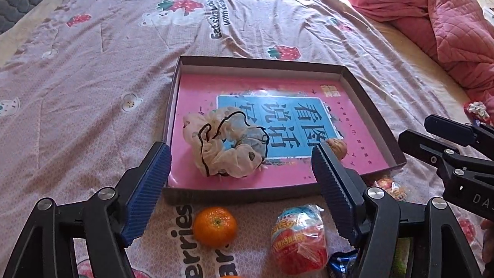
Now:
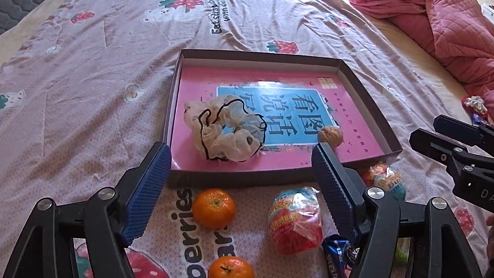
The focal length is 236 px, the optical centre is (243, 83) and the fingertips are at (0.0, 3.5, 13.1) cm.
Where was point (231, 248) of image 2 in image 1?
[233, 266]
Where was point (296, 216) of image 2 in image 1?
[300, 237]
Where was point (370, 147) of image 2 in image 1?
[374, 159]
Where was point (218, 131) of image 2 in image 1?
[219, 147]
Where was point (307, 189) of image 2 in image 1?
[311, 207]
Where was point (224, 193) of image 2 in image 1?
[225, 212]
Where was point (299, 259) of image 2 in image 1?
out of view
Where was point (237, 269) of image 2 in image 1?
out of view
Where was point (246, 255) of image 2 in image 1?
[248, 274]
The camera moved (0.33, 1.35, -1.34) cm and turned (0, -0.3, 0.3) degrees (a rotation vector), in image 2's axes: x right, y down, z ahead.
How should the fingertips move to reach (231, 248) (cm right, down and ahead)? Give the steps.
In image 1: (233, 266)
Lens distortion: too large to triangulate
Estimated depth ≈ 18.1 cm
Right of the camera ≈ -1.1 cm
Down from the camera ≈ 15.3 cm
From the fingertips = (right, down, depth) - fingertips = (-1.1, 15.3, 18.1) - (0.0, 3.5, 13.1) = (-1.1, 11.8, 5.0) cm
Between the fingers? no
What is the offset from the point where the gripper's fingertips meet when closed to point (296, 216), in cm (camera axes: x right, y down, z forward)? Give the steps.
In image 1: (300, 237)
Lens distortion: too large to triangulate
Estimated depth ≈ 16.8 cm
Right of the camera ≈ 4.3 cm
Down from the camera ≈ 10.9 cm
From the fingertips = (right, down, depth) - fingertips = (4.3, 10.9, 16.8) - (0.0, 3.5, 13.1) = (4.3, 7.4, 3.7) cm
Between the fingers? no
